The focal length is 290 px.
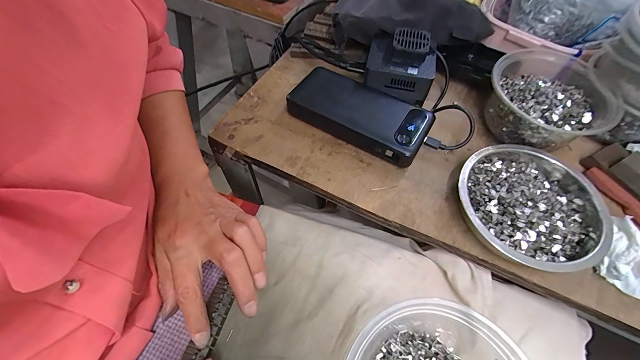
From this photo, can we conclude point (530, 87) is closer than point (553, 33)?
Yes

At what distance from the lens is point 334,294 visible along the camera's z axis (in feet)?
0.849

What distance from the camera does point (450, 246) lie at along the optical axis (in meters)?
0.264

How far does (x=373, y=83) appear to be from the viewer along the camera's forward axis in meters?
0.336

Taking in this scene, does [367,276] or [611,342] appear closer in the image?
[367,276]

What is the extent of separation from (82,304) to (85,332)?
0.029 m

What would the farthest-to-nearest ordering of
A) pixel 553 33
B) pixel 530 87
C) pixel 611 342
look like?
pixel 611 342, pixel 553 33, pixel 530 87

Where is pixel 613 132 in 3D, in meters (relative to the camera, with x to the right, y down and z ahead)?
(0.301, -0.049, 0.295)

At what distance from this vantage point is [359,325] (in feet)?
0.808

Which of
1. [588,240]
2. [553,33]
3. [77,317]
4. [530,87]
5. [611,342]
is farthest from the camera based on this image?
[611,342]

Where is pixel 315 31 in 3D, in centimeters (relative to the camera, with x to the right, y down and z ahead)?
(-0.7, -21.6, 41.9)

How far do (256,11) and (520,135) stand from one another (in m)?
0.487

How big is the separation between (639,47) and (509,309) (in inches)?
9.94

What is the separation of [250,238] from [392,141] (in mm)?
167

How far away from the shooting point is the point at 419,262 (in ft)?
0.942

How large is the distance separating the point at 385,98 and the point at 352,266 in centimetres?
18.6

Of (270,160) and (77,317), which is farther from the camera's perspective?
(270,160)

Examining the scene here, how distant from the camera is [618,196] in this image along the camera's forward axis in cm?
27.8

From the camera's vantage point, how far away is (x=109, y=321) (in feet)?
0.675

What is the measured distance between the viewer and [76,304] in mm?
199

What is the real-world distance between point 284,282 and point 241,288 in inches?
2.31

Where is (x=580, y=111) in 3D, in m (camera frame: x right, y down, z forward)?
(0.254, -0.067, 0.282)

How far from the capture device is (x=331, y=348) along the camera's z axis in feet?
0.780
